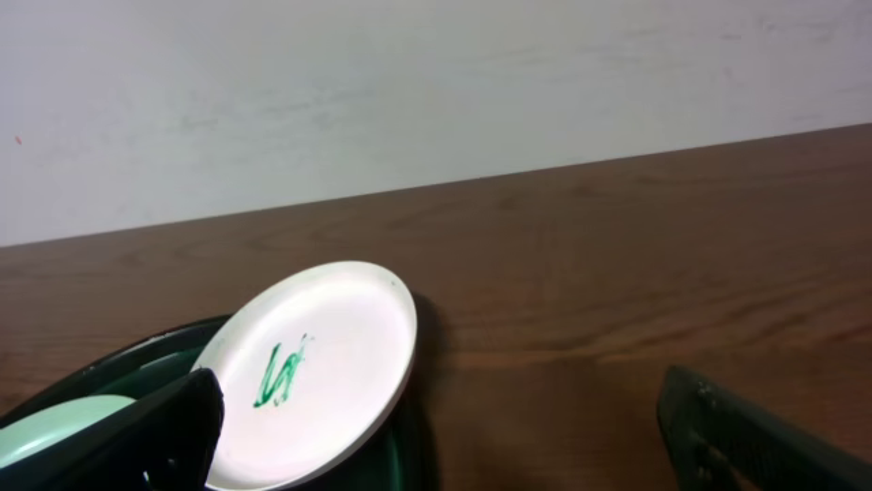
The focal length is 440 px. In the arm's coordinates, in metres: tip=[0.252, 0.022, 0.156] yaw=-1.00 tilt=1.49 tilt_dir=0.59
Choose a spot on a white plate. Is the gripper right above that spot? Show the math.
White plate: at (329, 325)
Spot straight below the gripper: below the picture
Gap right in the picture ≈ -0.122 m
Gap up in the picture ≈ 0.221 m
Picture right, in the arm's axes = (cos(yaw), sin(yaw)) = (cos(-1.00), sin(-1.00)) = (0.540, -0.841)
Picture up, in the arm's axes = (-sin(yaw), cos(yaw)) = (0.841, 0.540)
Move = gap right × picture right + gap up × picture up = -0.122 × (0.540, -0.841) + 0.221 × (0.841, 0.540) = (0.120, 0.222) m
Goal = tip + move = (0.252, 0.022) + (0.120, 0.222) = (0.372, 0.244) m
Distance to move = √(0.120² + 0.222²) = 0.252 m
Lined up (within 0.02 m)? 0.252 ≥ 0.02, so no
